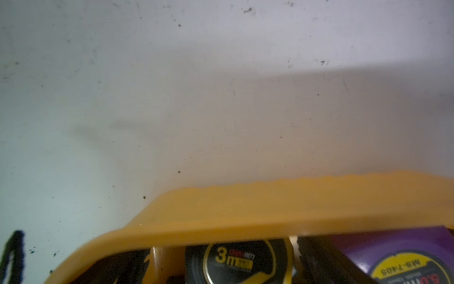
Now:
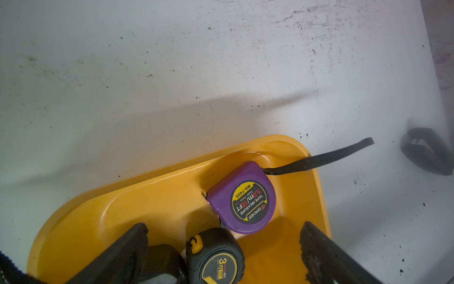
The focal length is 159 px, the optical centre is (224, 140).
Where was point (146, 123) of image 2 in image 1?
[230, 96]
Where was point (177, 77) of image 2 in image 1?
[296, 18]
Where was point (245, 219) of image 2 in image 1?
out of view
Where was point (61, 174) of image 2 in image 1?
[107, 152]
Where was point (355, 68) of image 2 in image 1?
out of view
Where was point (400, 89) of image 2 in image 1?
out of view
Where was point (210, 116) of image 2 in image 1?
[339, 100]
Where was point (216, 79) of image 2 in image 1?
[369, 29]
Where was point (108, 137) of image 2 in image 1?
[171, 111]
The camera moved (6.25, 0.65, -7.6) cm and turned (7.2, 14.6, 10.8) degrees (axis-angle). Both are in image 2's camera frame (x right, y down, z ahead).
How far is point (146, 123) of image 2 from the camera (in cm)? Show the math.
In image 1: (230, 96)
Lens distortion: small
Without the rotation = (230, 96) rotated by (-7.2, -14.6, -10.8) degrees = (183, 119)
Disparity in x = 183 − 146 = 37 px
Pixels from centre = 183 − 224 = -41 px
Depth = (focal length × move right − pixels from centre × move ahead) ÷ disparity = (159 × 6.25 − (-41) × (-7.6)) ÷ 37 = (993.75 − 311.6) ÷ 37 = 682.15 ÷ 37 = 18.4 cm
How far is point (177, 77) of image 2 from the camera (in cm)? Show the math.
In image 1: (296, 18)
Lens distortion: small, but non-square pixels can throw off triangulation
Estimated depth ≈ 19.6 cm
